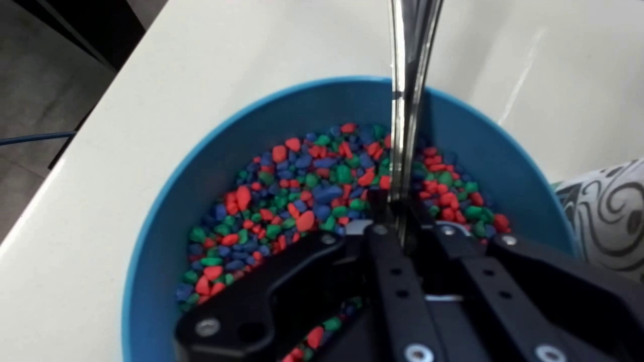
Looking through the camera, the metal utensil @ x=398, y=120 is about 5.6 inches away.
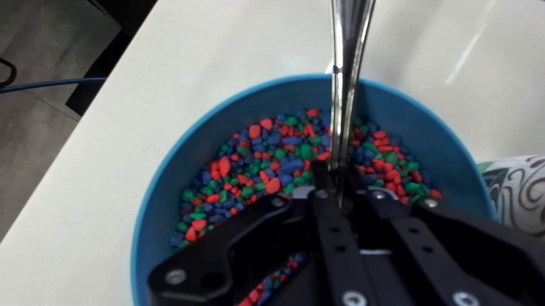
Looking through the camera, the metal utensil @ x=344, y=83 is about 5.5 inches away.
